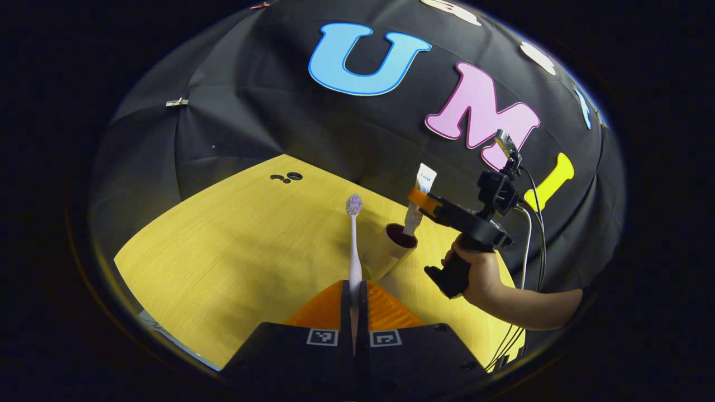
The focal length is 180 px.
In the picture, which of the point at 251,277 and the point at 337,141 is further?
the point at 337,141

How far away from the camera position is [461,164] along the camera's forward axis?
0.486 metres

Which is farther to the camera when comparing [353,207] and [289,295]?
[289,295]

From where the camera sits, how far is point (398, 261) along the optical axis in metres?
0.297

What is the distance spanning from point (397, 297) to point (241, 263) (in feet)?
1.011

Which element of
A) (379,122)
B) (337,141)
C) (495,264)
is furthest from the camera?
(337,141)

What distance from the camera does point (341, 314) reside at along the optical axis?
8.8 centimetres

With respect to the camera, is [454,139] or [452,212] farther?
[454,139]

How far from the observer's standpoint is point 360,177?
0.623 metres

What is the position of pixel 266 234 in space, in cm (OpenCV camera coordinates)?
(-18.1, 6.4, 32.6)

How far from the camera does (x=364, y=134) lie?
0.504 m

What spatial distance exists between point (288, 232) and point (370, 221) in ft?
0.777

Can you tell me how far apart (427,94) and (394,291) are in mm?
560

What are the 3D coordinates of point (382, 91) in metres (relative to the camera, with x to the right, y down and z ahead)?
(0.072, -0.358, 0.393)

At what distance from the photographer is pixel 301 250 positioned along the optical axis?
1.090 feet

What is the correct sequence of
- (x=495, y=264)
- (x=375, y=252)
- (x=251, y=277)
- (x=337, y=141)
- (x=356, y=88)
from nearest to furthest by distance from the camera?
(x=495, y=264), (x=251, y=277), (x=375, y=252), (x=356, y=88), (x=337, y=141)

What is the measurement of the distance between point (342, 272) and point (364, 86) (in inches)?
20.77

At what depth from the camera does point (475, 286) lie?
16.1cm

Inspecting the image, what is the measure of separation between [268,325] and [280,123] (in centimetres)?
63.1

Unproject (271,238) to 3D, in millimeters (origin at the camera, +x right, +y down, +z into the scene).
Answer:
(-168, 72, 325)

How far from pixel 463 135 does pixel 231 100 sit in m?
0.770

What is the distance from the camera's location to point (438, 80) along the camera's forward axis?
33.1 cm

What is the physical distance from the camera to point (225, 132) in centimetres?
45.3
